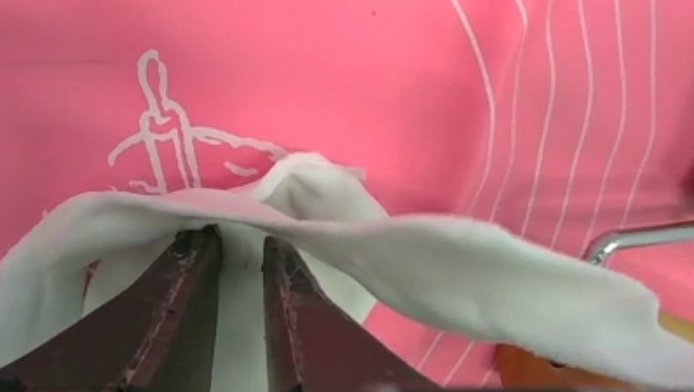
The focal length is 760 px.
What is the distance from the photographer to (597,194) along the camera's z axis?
210mm

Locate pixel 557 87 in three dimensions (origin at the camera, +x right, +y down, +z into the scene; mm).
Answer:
(51, -27, 189)

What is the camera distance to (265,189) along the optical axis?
0.152 meters

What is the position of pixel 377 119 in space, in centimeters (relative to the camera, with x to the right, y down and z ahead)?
(0.6, -1.7, 16.6)

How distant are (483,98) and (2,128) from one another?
4.17 inches

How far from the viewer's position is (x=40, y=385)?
0.236 feet

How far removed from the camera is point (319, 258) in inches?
5.32

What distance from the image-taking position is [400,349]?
0.633 feet

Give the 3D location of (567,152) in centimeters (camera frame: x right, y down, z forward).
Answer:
(5.6, -1.1, 19.9)

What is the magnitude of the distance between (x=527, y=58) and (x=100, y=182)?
10.3 centimetres

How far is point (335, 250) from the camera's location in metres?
0.130

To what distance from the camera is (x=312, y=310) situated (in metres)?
0.101

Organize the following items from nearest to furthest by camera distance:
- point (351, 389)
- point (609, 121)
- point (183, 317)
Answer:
point (351, 389), point (183, 317), point (609, 121)

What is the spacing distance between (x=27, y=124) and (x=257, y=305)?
0.060 metres

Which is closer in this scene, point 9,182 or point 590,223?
point 9,182

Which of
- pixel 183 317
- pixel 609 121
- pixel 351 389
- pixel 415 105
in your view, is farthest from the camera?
pixel 609 121

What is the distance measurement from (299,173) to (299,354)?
7.2cm

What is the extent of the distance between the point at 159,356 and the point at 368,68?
0.093 meters

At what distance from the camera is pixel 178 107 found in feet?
0.465

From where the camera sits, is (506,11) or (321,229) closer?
(321,229)

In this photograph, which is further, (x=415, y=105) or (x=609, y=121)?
(x=609, y=121)

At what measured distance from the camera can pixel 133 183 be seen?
142mm

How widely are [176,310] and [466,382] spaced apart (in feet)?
0.437
